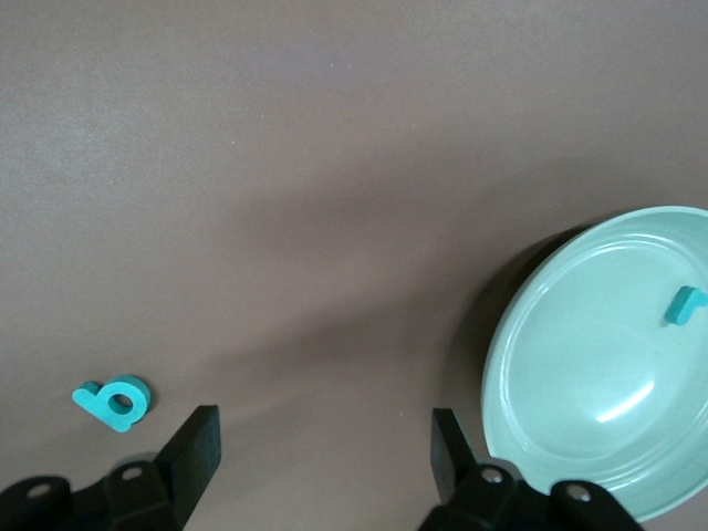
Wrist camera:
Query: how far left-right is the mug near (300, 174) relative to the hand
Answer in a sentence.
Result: I don't see the mug anywhere in the frame.
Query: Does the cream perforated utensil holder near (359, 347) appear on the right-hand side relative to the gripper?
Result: I don't see a cream perforated utensil holder.
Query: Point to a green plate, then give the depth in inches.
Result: (575, 387), 10.3 inches
